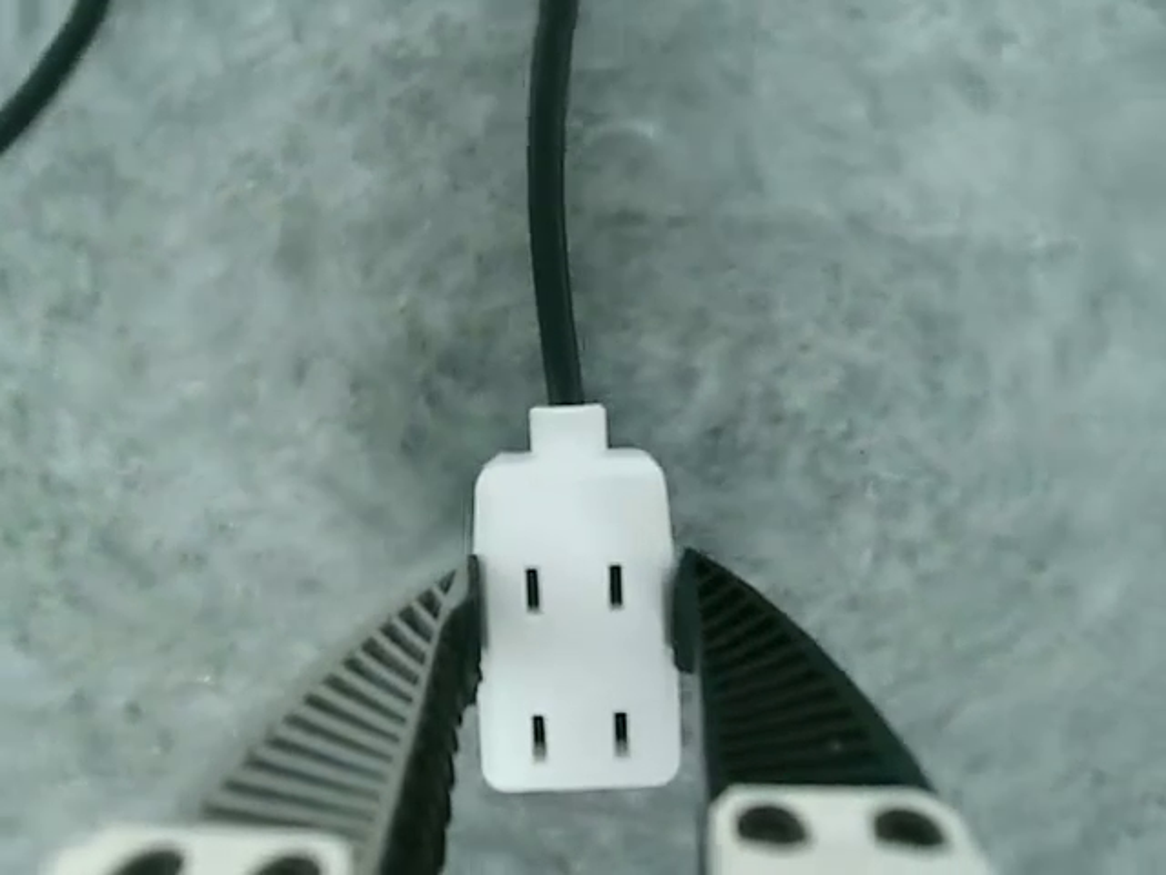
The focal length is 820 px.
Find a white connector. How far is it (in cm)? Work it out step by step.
Position in the image: (572, 524)
Endpoints: (568, 407), (581, 788)
Span in the image = √((581 − 568)² + (788 − 407)²) = 381 px
Actual span ≈ 5.5 cm
Depth = focal length × actual span / span in the image = 820 × 5.5 / 381 = 11.8 cm
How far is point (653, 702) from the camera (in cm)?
11.7
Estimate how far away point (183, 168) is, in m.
0.13
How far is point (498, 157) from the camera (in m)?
0.13
